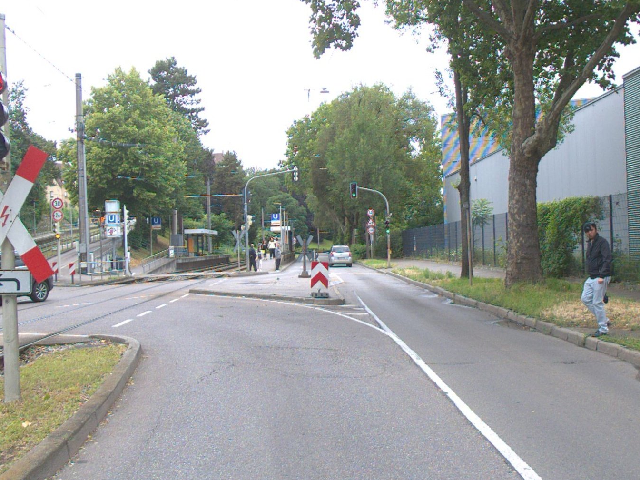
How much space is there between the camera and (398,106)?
74.0 metres

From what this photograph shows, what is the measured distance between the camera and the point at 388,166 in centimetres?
6719

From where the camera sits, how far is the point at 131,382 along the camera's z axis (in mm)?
8527

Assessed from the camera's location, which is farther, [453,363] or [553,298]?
[553,298]

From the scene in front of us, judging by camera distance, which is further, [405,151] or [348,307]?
[405,151]

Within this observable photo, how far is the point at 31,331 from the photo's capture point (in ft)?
48.1

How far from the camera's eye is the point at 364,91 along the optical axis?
247 feet

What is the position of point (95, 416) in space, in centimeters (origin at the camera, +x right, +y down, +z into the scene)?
(-187, 140, 642)

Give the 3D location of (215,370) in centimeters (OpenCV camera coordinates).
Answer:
(-130, 155, 958)

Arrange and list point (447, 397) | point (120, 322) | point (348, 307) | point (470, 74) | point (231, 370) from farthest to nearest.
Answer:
1. point (470, 74)
2. point (348, 307)
3. point (120, 322)
4. point (231, 370)
5. point (447, 397)

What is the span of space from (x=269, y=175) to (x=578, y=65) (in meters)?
30.0

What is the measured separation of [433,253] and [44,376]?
50.0 metres

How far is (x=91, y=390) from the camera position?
297 inches

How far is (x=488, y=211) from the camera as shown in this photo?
44106mm

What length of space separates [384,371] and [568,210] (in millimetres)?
18910

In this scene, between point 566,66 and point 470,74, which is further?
point 470,74

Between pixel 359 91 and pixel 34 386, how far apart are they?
227 feet

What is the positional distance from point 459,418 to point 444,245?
153 ft

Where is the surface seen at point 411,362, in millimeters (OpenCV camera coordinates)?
(1255, 1599, 10536)

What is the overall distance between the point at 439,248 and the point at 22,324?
135 feet

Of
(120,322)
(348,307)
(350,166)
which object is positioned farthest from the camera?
(350,166)

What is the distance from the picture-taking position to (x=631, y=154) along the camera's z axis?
2873cm

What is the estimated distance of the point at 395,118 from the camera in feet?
241
